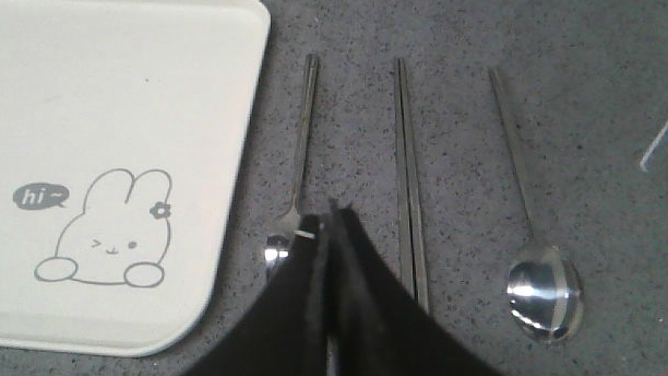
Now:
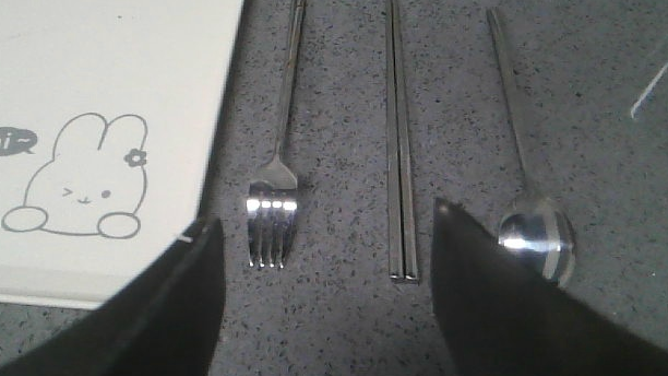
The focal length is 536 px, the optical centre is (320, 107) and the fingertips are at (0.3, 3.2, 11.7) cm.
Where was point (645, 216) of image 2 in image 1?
[649, 263]
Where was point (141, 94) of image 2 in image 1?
[166, 150]
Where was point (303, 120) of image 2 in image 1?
[318, 173]
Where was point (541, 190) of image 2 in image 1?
[548, 239]
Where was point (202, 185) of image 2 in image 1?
[223, 235]
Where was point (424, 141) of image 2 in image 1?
[433, 192]
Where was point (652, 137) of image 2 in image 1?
[653, 186]
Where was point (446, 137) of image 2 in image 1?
[455, 188]
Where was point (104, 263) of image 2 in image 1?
[130, 312]
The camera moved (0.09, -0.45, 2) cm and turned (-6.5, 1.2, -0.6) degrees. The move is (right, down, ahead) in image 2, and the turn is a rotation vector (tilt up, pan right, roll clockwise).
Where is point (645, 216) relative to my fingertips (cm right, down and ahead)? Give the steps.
Match in image 1: (649, 263)
Lens distortion: small
Corrected for the turn = (649, 263) rotated by (6.5, -1.2, 0.6) degrees = (624, 201)
Parallax in x = 624 - 645 = -21 px
Pixels from centre = 624 - 320 = 304 px
Depth = (focal length * move right - pixels from centre * move ahead) / parallax = (536 * 0.09 - 304 * 2) / (-21) = (48.24 - 608) / (-21) = -559.76 / (-21) = 26.7 cm
Right of the camera ~ 16.0 cm
Down from the camera ~ 5.4 cm
From the fingertips = (right, down, depth) - fingertips = (16.0, 5.4, 26.7) - (0.3, 3.2, 11.7) = (15.7, 2.2, 15.0) cm
Between the fingers? no
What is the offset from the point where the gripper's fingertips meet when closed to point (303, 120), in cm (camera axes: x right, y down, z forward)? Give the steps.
Match in image 1: (318, 173)
Lens distortion: small
Corrected for the turn = (318, 173) rotated by (6.5, -1.2, 0.6) degrees = (306, 112)
Parallax in y = 112 - 120 = -8 px, too small to triangulate
Depth by eye ~ 30.4 cm
Right of the camera = (x - centre x) * depth / focal length = (303 - 320) * 30.4 / 536 = -1.0 cm
Down from the camera = (y - centre y) * depth / focal length = (120 - 107) * 30.4 / 536 = 0.7 cm
From the fingertips = (right, down, depth) - fingertips = (-1.0, 0.7, 30.4) - (0.3, 3.2, 11.7) = (-1.3, -2.5, 18.7) cm
Between the fingers? no
